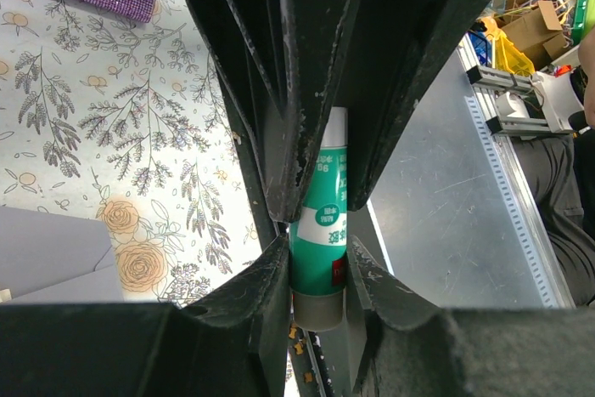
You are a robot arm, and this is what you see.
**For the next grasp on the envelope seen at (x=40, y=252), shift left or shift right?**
left

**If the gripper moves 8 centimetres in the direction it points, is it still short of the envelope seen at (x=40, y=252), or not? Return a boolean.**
false

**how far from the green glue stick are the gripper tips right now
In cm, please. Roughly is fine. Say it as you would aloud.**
four centimetres

